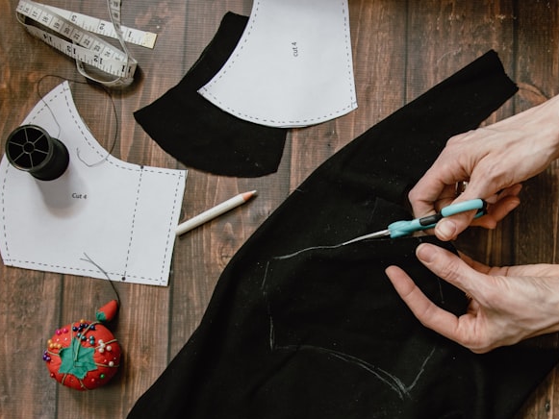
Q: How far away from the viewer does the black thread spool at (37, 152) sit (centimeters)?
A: 64.2
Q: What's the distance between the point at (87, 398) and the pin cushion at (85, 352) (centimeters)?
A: 6.3
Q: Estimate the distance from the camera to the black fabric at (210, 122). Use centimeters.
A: 66.6
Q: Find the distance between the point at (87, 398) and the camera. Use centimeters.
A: 66.3
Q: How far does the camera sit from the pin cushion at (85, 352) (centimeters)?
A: 62.2
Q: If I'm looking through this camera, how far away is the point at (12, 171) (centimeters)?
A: 66.5
